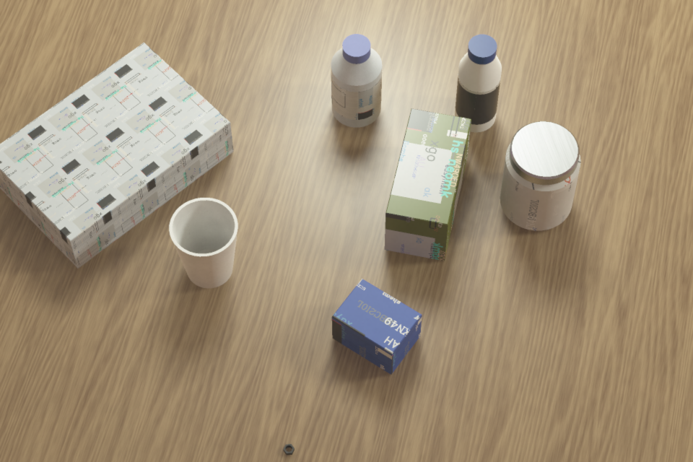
dist the jar @ (x=540, y=175) to the bottle @ (x=356, y=82): 23 centimetres
the surface at (x=113, y=219) to the surface at (x=96, y=157) straight line: 7 centimetres
the bottle @ (x=356, y=82) observed depth: 180 centimetres
the surface at (x=101, y=372) depth (from camera): 171 centimetres
distance between the surface at (x=360, y=62) and the box @ (x=112, y=154): 28 centimetres
range the surface at (x=649, y=403) to the surface at (x=559, y=162): 26 centimetres
